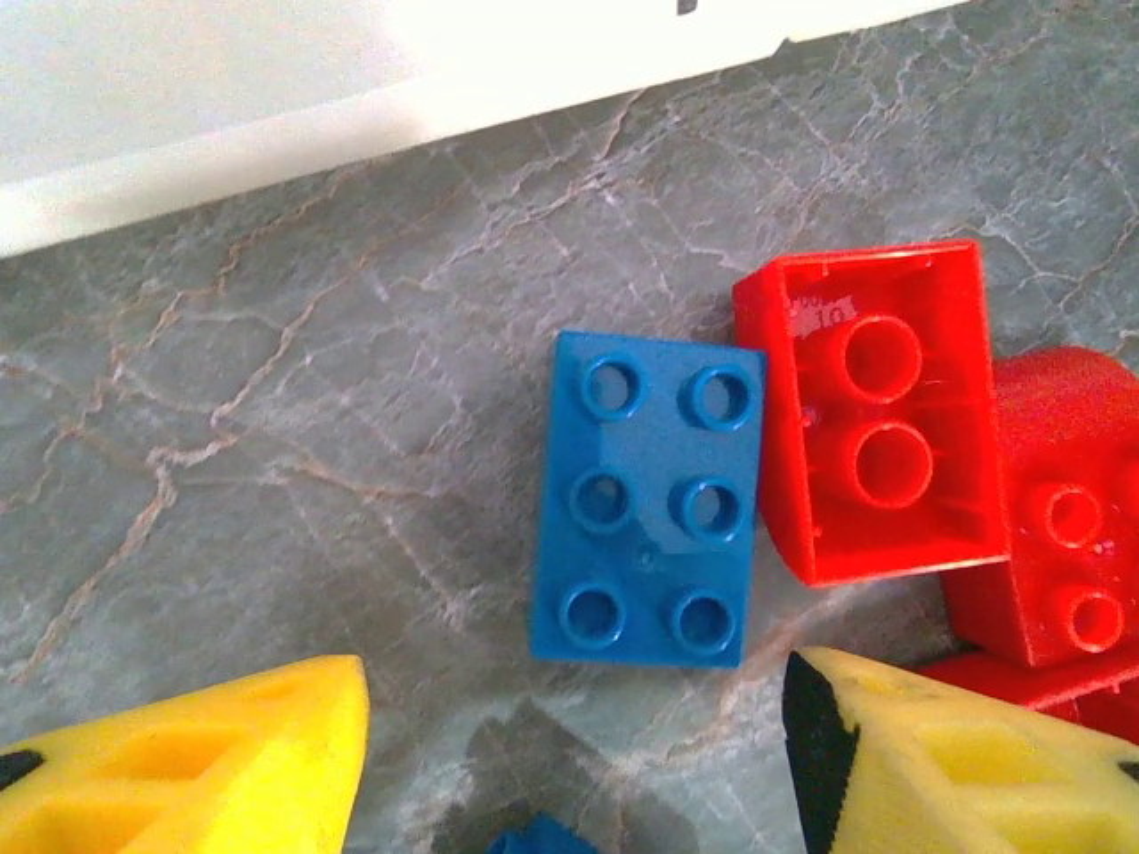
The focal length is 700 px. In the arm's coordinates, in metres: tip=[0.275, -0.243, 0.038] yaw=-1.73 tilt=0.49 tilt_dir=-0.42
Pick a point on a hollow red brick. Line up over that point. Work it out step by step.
Hollow red brick: pixel (871, 411)
Going straight down, the gripper lands at: (564, 672)
Gap right in the picture ~ 0.047 m
Gap up in the picture ~ 0.037 m
Picture right, in the arm's axes = (cos(yaw), sin(yaw)) = (cos(-1.73), sin(-1.73)) = (-0.159, -0.987)
Picture up, in the arm's axes = (-sin(yaw), cos(yaw)) = (0.987, -0.159)
Move = gap right * picture right + gap up * picture up = 0.047 * (-0.159, -0.987) + 0.037 * (0.987, -0.159) = (0.029, -0.052) m
Target = tip + move = (0.275, -0.243) + (0.029, -0.052) = (0.304, -0.295) m
Length of the move = sqrt(0.029**2 + (-0.052)**2) = 0.060 m
Lined up before moving (within 0.02 m)? 0.060 >= 0.02, so no
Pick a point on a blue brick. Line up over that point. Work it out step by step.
Blue brick: pixel (650, 504)
Going straight down, the gripper lands at: (564, 672)
Gap right in the picture ~ 0.012 m
Gap up in the picture ~ 0.024 m
Picture right, in the arm's axes = (cos(yaw), sin(yaw)) = (cos(-1.73), sin(-1.73)) = (-0.159, -0.987)
Picture up, in the arm's axes = (-sin(yaw), cos(yaw)) = (0.987, -0.159)
Move = gap right * picture right + gap up * picture up = 0.012 * (-0.159, -0.987) + 0.024 * (0.987, -0.159) = (0.022, -0.016) m
Target = tip + move = (0.275, -0.243) + (0.022, -0.016) = (0.297, -0.259) m
Length of the move = sqrt(0.022**2 + (-0.016)**2) = 0.027 m
Lined up before moving (within 0.02 m)? 0.027 >= 0.02, so no
